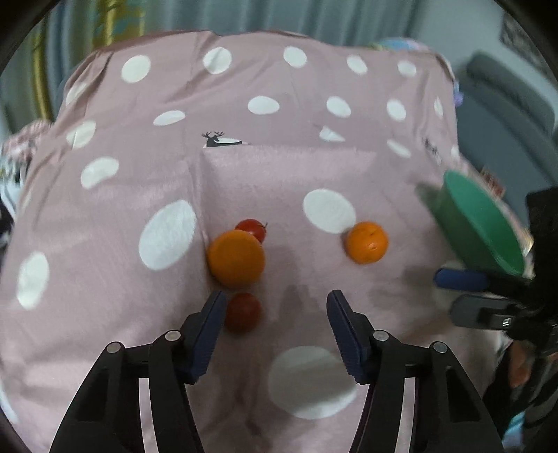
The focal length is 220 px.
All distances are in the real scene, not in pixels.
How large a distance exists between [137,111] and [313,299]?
0.486m

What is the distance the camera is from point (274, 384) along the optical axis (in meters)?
0.125

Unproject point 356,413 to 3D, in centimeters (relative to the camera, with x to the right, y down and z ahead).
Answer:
(5.4, 11.8, 10.1)

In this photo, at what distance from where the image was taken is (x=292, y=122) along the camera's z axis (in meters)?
0.386

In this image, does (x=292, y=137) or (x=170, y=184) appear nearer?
(x=170, y=184)

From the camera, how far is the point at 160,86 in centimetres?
33.1

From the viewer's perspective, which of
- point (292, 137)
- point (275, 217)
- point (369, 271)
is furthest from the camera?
point (292, 137)

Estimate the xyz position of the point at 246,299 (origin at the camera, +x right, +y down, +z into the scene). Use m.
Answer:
(-0.022, 0.045, 0.150)

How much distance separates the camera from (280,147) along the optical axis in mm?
270

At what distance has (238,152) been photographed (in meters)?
0.253

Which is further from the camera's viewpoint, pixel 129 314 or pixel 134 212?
pixel 134 212

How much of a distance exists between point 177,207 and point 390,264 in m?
0.230

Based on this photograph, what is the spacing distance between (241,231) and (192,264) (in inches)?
1.82

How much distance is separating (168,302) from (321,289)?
131 mm

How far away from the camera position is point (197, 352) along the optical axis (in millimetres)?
71

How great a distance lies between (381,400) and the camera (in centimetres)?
4.2

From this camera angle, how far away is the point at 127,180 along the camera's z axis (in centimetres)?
22.5

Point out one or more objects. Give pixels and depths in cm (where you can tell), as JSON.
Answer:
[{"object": "pink dotted cloth", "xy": [105, 216], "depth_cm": 18.8}, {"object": "bowl", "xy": [481, 227]}, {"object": "orange", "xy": [235, 258], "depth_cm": 15.0}]
